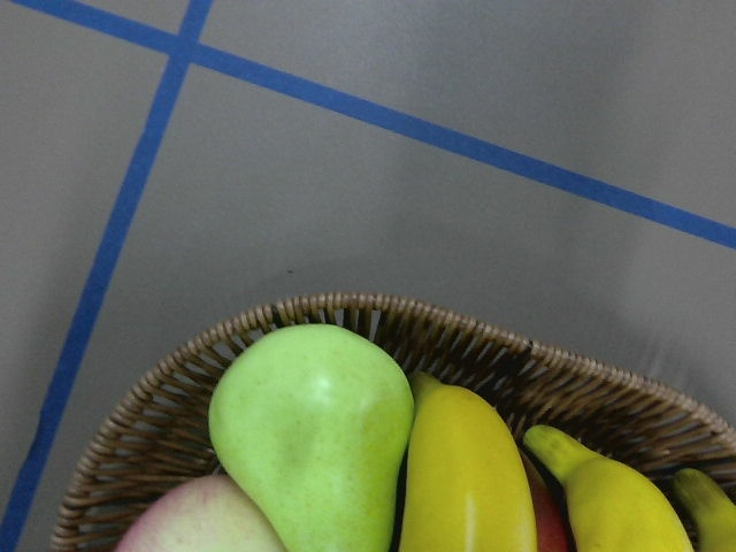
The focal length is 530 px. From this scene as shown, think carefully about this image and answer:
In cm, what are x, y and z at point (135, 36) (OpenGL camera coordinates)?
(-10.9, 11.1, -24.7)

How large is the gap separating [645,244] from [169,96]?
24.0 centimetres

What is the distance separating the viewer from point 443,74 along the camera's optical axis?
256 mm

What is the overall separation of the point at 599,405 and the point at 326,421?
12.6cm

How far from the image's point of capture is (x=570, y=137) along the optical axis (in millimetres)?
259

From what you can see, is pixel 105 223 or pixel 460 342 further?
pixel 105 223

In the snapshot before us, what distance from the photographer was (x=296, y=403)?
0.574ft

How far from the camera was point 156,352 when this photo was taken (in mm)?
247

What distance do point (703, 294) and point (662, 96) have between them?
10.1cm

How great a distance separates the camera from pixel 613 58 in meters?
0.261

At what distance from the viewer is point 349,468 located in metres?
0.174

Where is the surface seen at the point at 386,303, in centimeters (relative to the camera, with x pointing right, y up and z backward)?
(0.7, -1.1, -21.0)

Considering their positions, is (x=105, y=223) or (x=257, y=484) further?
(x=105, y=223)

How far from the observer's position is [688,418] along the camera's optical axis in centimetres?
21.6

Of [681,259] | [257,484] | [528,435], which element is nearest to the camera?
[257,484]

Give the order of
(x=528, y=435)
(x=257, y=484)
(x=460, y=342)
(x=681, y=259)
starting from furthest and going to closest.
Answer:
(x=681, y=259) > (x=528, y=435) > (x=460, y=342) > (x=257, y=484)

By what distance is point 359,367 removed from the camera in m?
0.187

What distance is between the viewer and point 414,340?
0.225m

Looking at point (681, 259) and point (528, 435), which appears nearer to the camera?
point (528, 435)

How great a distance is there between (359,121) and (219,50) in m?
0.074

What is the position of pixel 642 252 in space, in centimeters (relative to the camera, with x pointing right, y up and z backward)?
(13.5, 1.1, -26.1)

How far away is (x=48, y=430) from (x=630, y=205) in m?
0.296
